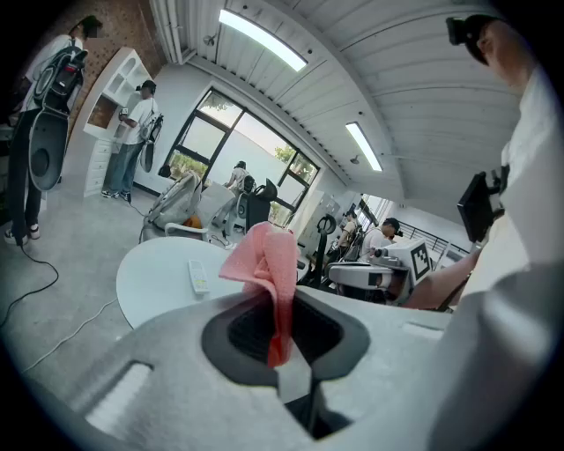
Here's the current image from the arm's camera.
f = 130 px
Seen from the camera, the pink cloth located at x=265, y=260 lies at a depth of 9.6 cm.
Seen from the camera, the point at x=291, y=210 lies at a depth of 404.8 cm.
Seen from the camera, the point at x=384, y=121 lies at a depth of 152.0 cm.
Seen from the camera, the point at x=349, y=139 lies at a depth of 245.7 cm.
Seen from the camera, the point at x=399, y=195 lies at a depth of 293.4 cm.
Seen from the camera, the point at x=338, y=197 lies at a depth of 439.6 cm.
